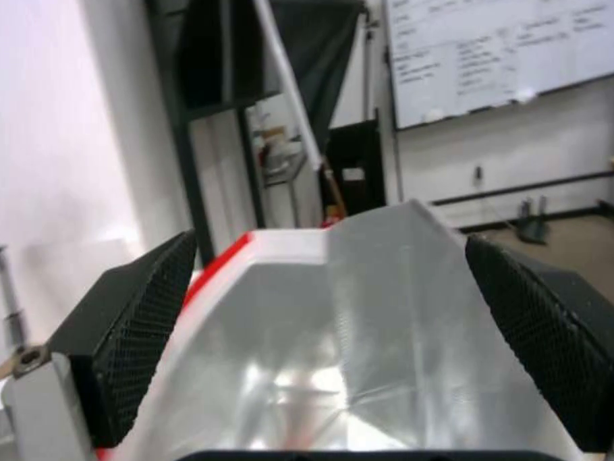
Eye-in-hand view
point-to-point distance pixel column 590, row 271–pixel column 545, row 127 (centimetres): 88
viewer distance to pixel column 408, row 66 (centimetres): 217
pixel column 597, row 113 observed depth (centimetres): 234
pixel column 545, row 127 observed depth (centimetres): 241
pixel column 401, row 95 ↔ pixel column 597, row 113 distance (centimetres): 144
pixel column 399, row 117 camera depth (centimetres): 227
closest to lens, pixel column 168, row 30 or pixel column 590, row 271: pixel column 168, row 30
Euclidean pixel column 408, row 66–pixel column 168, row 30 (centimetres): 180
